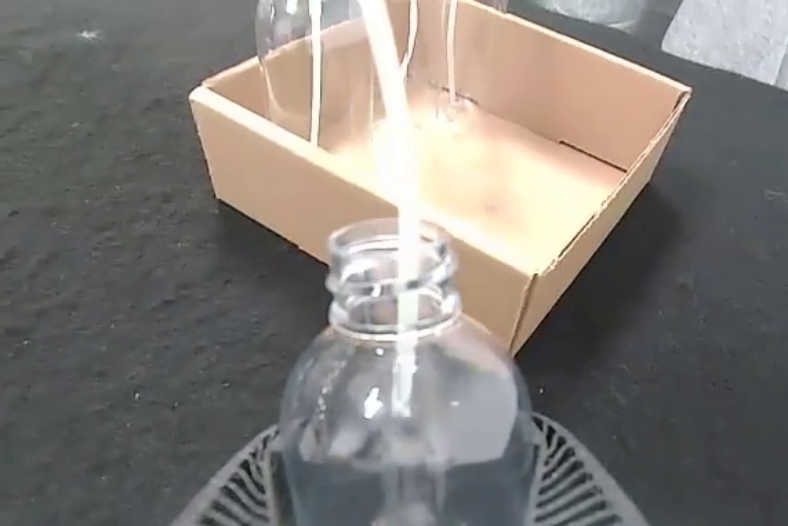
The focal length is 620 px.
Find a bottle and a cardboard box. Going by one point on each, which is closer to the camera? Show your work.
Bottle: at (409, 483), depth ≈ 10.2 cm
Cardboard box: at (574, 122), depth ≈ 31.8 cm
Depths: 10.2 < 31.8
Closer: bottle
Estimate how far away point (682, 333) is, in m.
0.25
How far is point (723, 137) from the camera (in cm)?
34.8
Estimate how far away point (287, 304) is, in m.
0.24
